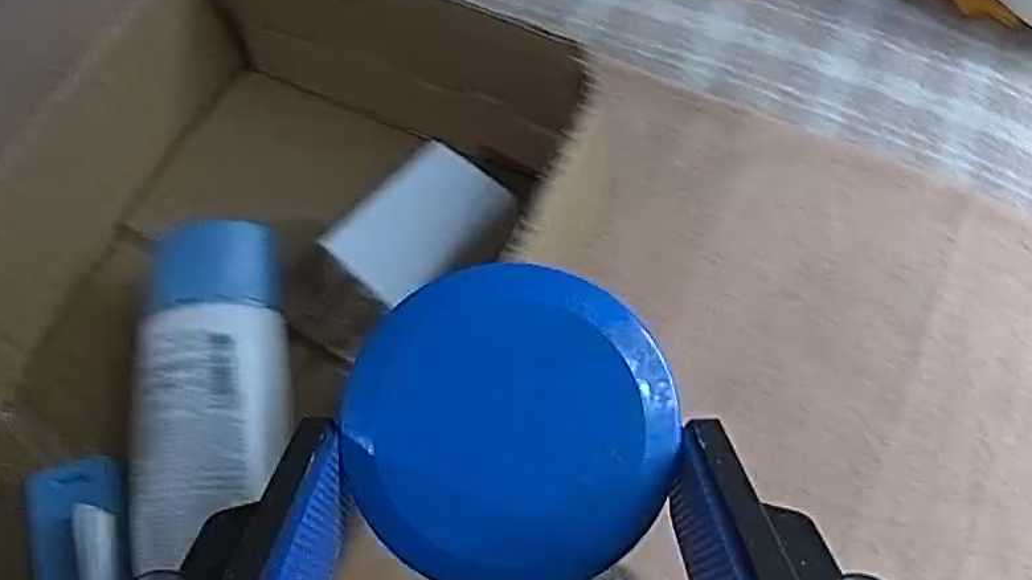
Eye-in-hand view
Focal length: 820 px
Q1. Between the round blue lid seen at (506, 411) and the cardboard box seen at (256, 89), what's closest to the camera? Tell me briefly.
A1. Should be the round blue lid.

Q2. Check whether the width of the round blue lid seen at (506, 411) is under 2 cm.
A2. no

